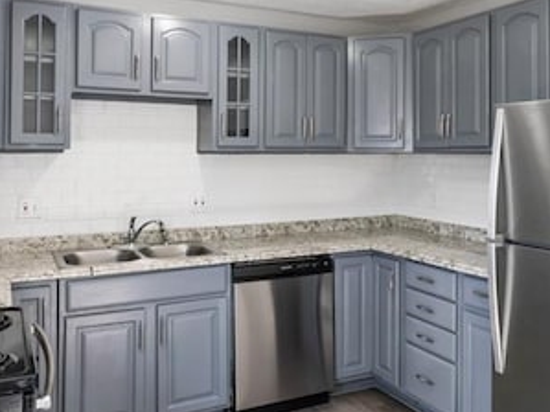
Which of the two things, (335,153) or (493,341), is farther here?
(335,153)

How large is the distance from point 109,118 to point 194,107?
53 cm

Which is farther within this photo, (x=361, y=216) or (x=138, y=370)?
(x=361, y=216)

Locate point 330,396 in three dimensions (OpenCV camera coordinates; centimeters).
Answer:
(34, 114, 370)

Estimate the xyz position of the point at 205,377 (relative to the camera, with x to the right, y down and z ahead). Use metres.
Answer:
(-0.37, 0.92, 3.36)

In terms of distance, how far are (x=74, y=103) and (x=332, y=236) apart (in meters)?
1.84

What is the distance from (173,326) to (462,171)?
2.04 meters

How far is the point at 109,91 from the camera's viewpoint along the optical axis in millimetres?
3348

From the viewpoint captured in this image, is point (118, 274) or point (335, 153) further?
point (335, 153)

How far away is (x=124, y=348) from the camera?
315 centimetres

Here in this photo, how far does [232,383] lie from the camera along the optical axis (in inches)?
134

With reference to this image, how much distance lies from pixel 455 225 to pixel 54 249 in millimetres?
2469

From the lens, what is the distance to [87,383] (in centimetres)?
309

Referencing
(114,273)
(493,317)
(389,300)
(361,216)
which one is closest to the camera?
(493,317)

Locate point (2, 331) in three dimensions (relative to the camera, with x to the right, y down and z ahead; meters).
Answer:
(-0.92, 0.42, 2.16)

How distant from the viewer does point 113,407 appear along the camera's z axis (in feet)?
10.3

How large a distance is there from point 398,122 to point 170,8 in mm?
1631

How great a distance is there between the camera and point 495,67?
10.2 ft

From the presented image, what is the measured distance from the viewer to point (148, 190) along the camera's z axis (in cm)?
378

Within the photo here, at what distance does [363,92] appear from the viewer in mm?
3914

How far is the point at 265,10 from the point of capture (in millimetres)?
4041

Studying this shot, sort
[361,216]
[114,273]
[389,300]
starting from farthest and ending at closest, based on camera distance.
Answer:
[361,216]
[389,300]
[114,273]

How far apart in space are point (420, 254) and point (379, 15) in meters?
1.89
